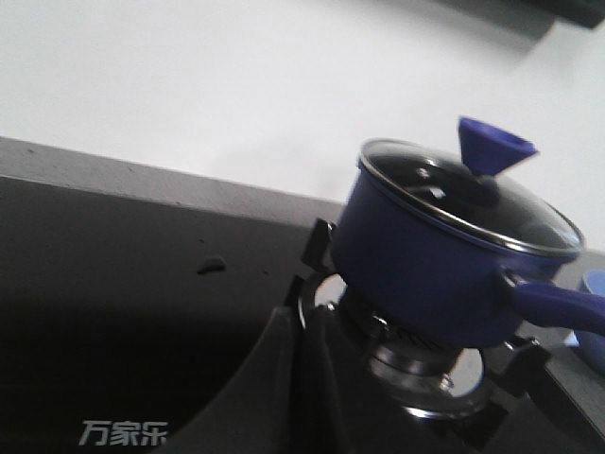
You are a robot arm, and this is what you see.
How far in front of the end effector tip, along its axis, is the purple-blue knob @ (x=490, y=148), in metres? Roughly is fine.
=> approximately 0.21 m
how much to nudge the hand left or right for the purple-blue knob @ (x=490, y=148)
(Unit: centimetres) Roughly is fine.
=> 13 cm to the right
